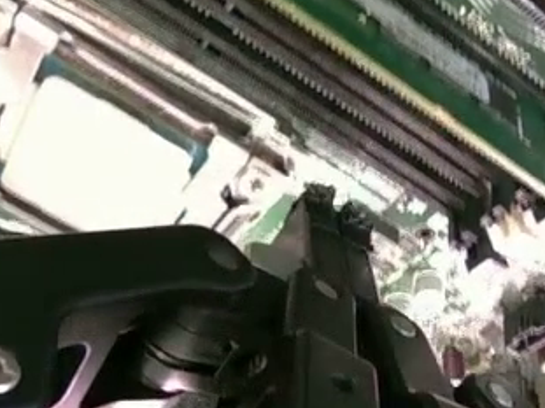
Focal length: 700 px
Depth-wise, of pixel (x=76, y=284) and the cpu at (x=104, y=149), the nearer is pixel (x=76, y=284).
